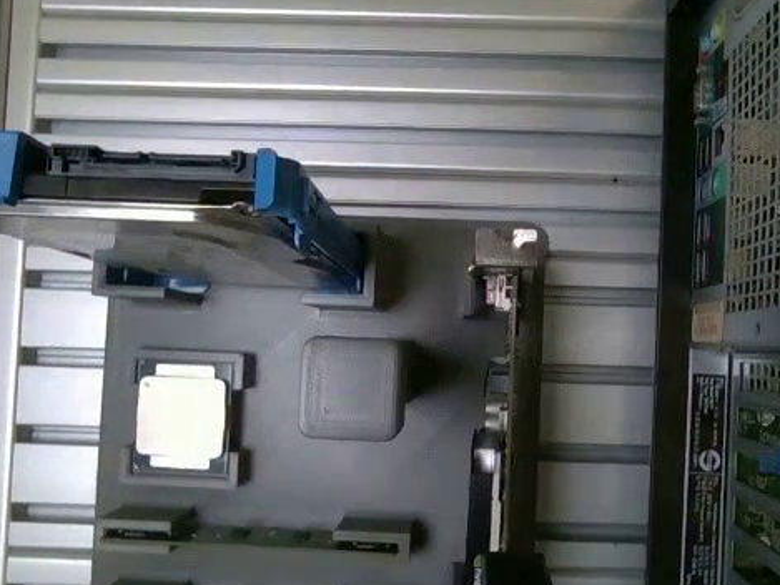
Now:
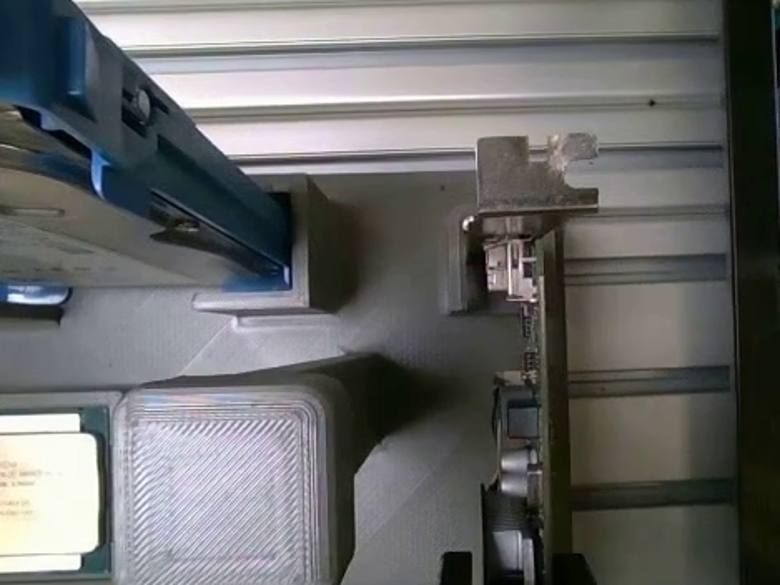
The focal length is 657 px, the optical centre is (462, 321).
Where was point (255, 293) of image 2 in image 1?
[337, 295]
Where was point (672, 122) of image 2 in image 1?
[628, 194]
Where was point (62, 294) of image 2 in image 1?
[204, 287]
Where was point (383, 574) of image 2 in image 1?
[406, 491]
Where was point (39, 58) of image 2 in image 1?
[294, 197]
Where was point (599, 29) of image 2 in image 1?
[581, 126]
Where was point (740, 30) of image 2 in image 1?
[674, 137]
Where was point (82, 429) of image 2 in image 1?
[215, 376]
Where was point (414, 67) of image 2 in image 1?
[451, 145]
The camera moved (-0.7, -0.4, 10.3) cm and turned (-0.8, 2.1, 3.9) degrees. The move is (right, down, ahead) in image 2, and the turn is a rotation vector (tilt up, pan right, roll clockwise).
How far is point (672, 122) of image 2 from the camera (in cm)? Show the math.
Match in image 1: (628, 194)
Lens distortion: small
With the camera's turn undone = (628, 194) rotated by (0.8, -2.1, -3.9) degrees = (594, 175)
Shift in x = 594 - 672 = -78 px
Pixels from centre = 594 - 462 = 132 px
Depth = (focal length * move right - pixels from centre * move ahead) / shift = (657 * (-0.7) - 132 * 10.3) / (-78) = (-459.9 - 1359.6) / (-78) = -1819.5 / (-78) = 23.3 cm
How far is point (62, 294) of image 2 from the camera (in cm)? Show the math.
Match in image 1: (204, 287)
Lens distortion: small
With the camera's turn undone = (204, 287) rotated by (0.8, -2.1, -3.9) degrees = (174, 296)
Shift in x = 174 - 62 = 112 px
Pixels from centre = 174 - 462 = -288 px
Depth = (focal length * move right - pixels from centre * move ahead) / shift = (657 * (-0.7) - (-288) * 10.3) / 112 = (-459.9 - (-2966.4)) / 112 = 2506.5 / 112 = 22.4 cm
